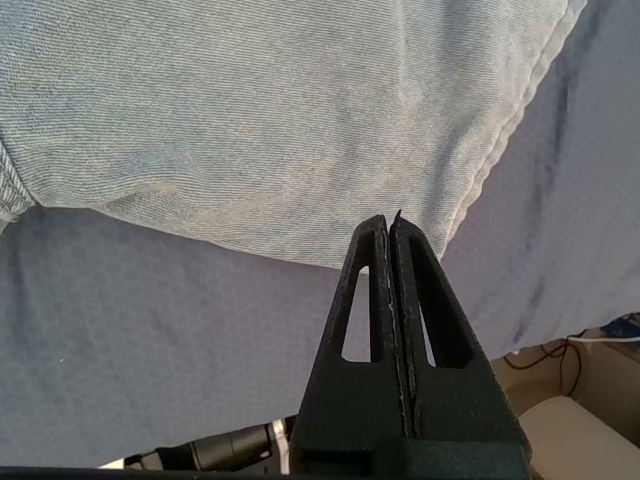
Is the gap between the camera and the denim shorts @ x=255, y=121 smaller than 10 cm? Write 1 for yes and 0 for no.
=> 0
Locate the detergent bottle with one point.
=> I can't spot any detergent bottle.
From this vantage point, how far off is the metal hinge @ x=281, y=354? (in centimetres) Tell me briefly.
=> I can't answer that: there isn't a metal hinge in the photo.
